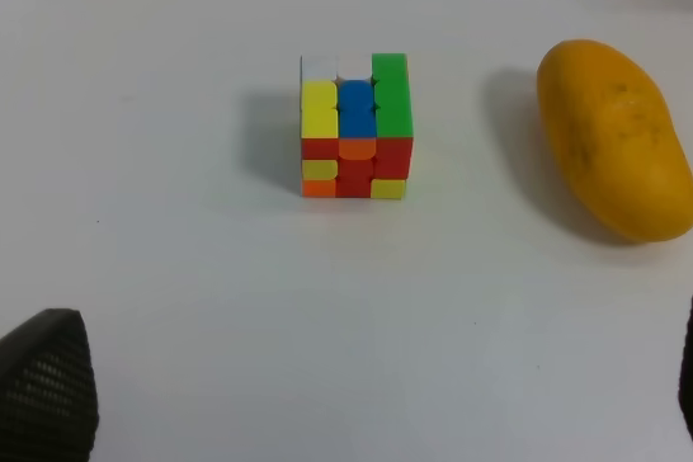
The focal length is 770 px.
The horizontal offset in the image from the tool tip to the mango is 0.116 m to the right.
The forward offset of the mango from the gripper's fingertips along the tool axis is 0.210 m.
